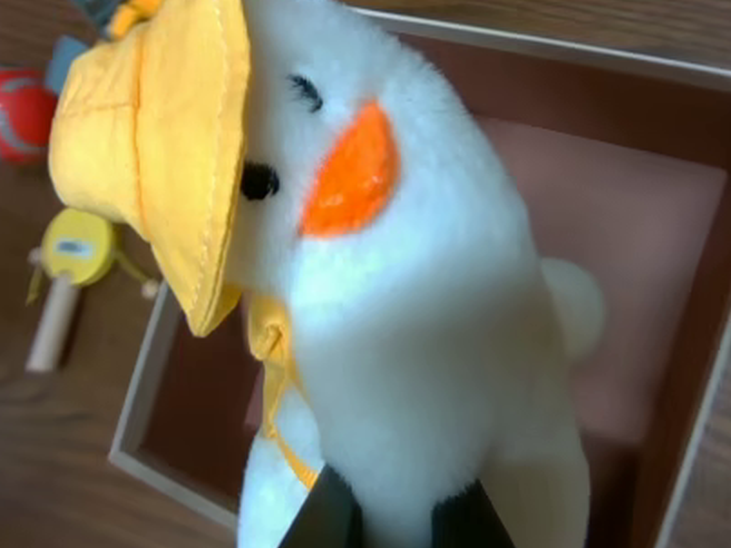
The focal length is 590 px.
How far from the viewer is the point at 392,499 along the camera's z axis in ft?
0.246

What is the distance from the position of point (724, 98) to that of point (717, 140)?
43 mm

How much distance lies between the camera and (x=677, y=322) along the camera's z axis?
0.247 m

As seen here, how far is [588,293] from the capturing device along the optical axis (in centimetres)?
25.6

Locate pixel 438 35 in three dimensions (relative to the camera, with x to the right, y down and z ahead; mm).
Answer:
(27, -87, 213)

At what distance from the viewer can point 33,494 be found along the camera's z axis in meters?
0.364

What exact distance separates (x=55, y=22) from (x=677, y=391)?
43.0 centimetres

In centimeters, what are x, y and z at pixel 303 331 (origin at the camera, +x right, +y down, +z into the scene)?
(-0.8, 0.8, 7.8)

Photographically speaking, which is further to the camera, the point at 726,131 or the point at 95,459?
the point at 95,459

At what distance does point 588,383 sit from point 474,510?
8.16 inches

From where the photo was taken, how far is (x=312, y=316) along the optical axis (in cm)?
7.8

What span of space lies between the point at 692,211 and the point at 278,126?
9.08 inches

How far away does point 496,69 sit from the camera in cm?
22.4

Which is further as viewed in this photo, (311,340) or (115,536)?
(115,536)

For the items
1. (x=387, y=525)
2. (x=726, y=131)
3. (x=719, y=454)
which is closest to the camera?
(x=387, y=525)

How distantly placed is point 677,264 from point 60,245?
1.113ft

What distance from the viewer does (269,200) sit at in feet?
0.258

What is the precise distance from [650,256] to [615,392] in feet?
0.203

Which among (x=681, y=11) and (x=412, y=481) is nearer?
(x=412, y=481)

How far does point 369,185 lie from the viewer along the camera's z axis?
3.02 inches

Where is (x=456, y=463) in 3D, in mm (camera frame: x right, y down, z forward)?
(12, 25, 77)

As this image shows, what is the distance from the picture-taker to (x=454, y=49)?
21.8 centimetres

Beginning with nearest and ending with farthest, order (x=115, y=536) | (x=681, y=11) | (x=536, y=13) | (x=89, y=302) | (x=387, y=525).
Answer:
(x=387, y=525) < (x=681, y=11) < (x=536, y=13) < (x=115, y=536) < (x=89, y=302)
